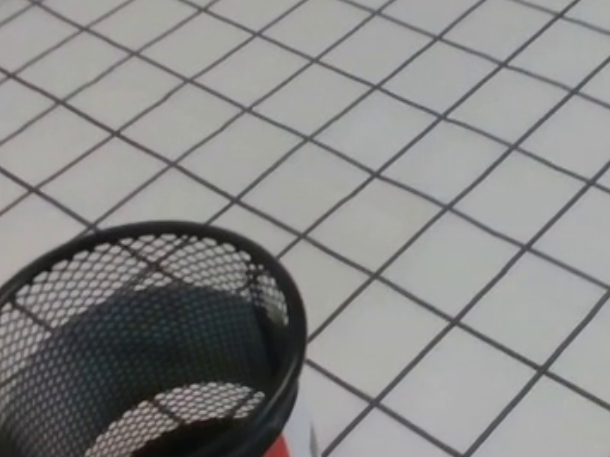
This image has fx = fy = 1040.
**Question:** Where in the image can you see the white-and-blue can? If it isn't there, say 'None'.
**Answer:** None

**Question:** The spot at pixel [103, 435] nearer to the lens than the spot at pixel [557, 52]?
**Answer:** yes

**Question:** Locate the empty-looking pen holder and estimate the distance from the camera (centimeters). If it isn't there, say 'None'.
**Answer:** [141, 438], 32.4cm

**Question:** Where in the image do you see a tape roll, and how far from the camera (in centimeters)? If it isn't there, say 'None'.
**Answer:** None

